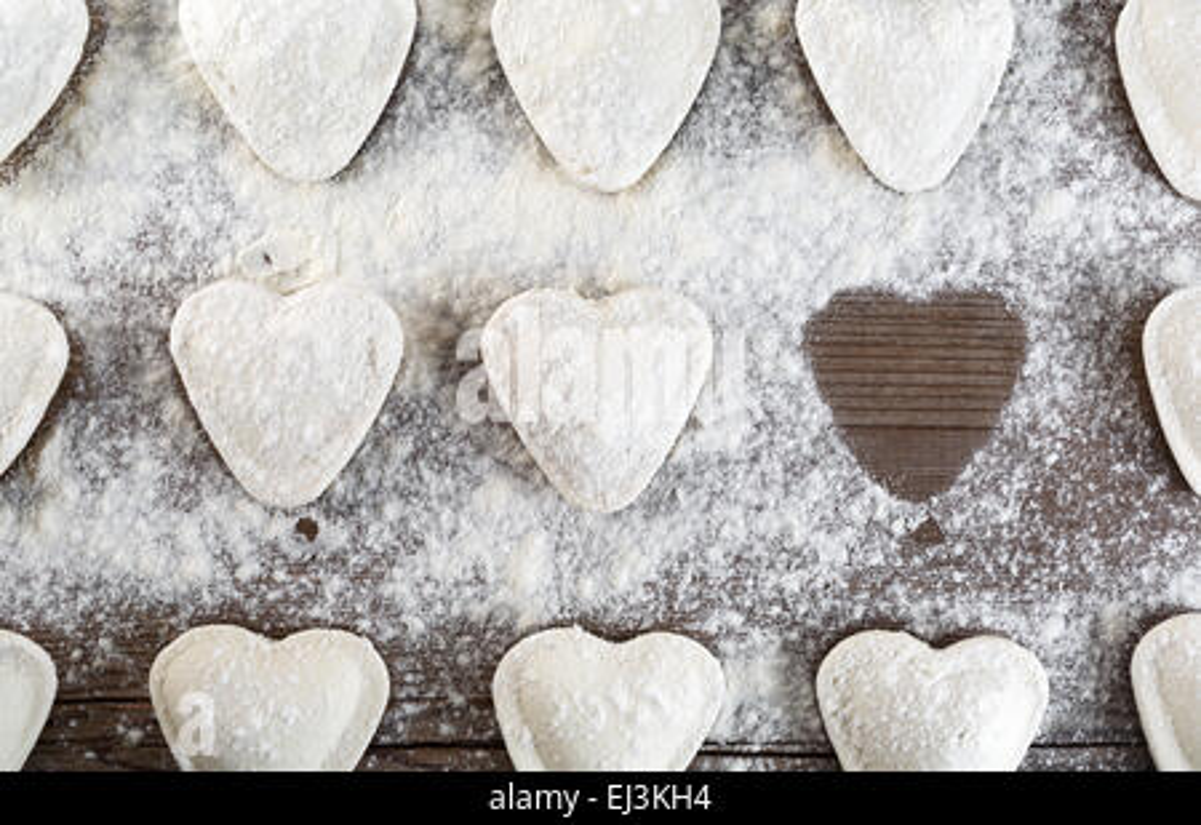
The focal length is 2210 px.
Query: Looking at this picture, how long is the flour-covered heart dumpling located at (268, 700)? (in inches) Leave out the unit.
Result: 1.9
